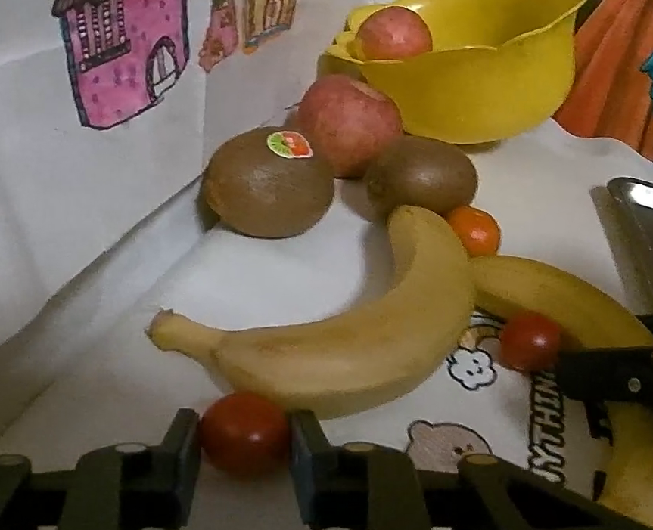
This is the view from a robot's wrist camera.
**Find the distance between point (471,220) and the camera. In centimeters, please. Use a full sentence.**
Point (471,220) has a depth from the camera of 27.8 centimeters.

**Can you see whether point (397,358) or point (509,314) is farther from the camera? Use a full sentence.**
In this photo, of point (397,358) and point (509,314), the more distant one is point (509,314).

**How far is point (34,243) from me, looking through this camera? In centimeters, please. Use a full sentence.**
The z-distance from the camera to point (34,243) is 14.1 centimeters.

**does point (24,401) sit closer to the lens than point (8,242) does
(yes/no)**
no

